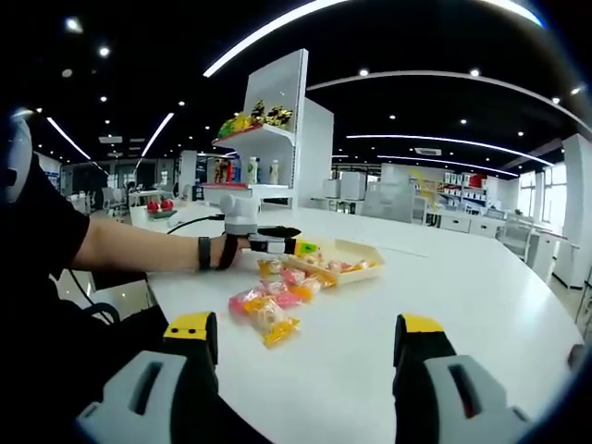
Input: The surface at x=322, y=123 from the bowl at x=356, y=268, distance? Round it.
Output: 364 cm
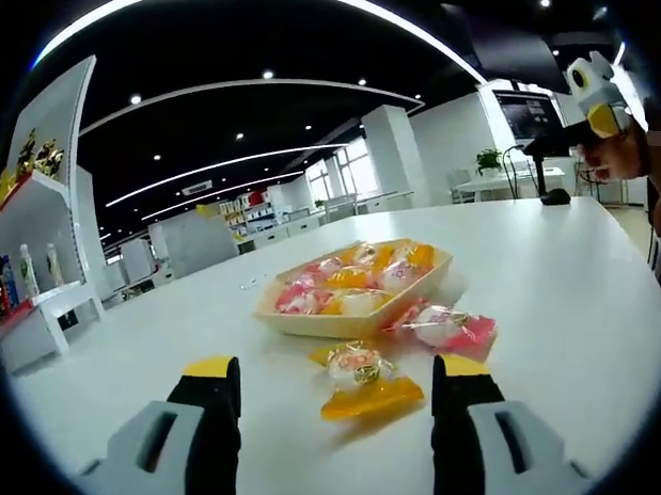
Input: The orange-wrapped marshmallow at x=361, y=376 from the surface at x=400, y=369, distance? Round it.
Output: 4 cm
